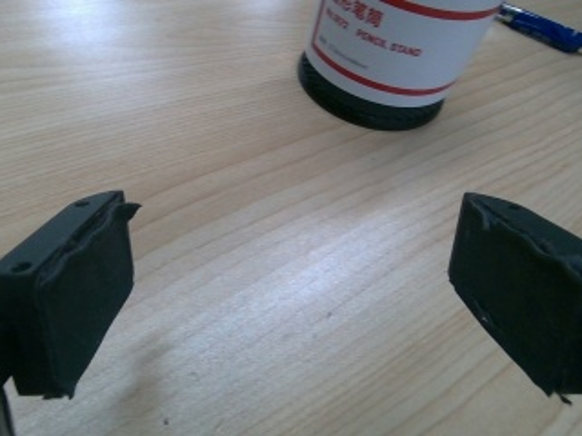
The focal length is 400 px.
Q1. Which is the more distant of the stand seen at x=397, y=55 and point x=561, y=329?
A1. stand seen at x=397, y=55

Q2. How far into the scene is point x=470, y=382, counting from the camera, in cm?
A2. 13.5

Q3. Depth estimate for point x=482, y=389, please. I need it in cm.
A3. 13.5

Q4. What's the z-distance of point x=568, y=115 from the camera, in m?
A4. 0.244

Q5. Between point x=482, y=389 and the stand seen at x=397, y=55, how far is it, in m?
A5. 0.137

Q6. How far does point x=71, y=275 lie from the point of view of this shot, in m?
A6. 0.069

